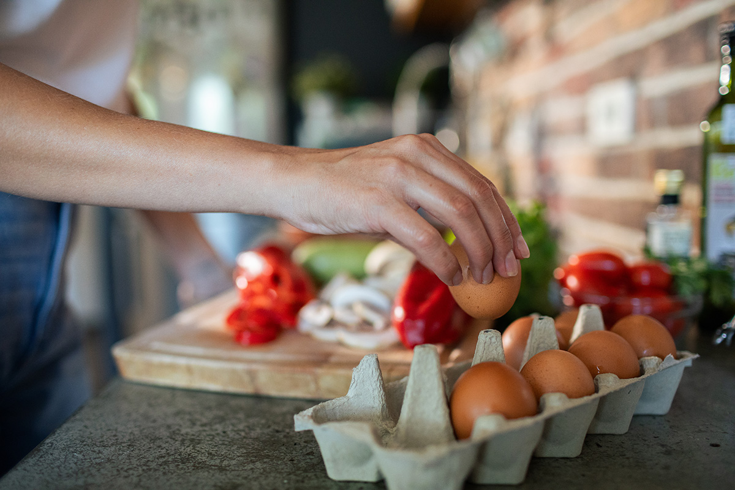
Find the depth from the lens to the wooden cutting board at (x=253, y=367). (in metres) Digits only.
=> 0.481
